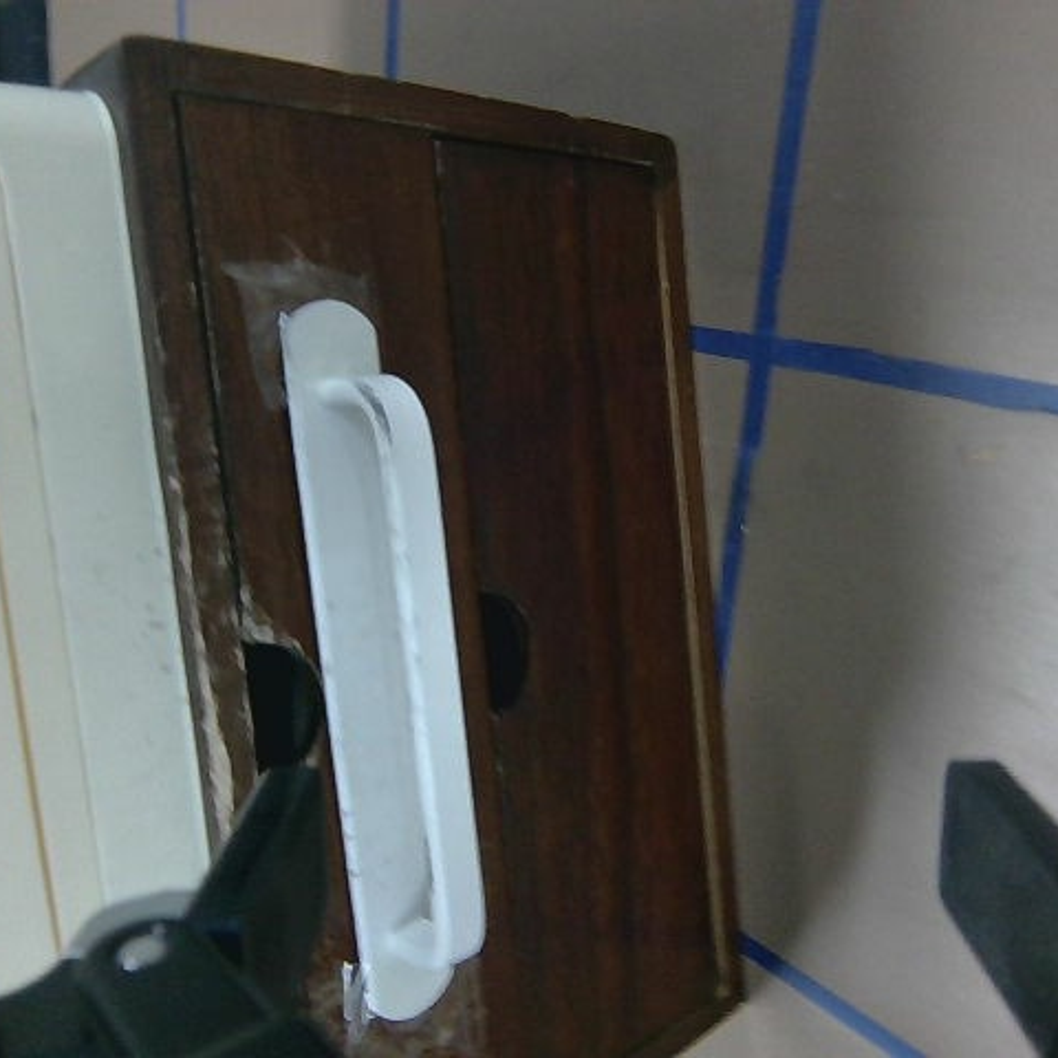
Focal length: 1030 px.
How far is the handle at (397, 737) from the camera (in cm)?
29.8
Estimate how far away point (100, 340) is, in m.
0.25
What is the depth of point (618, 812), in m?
0.37
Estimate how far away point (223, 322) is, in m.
0.27
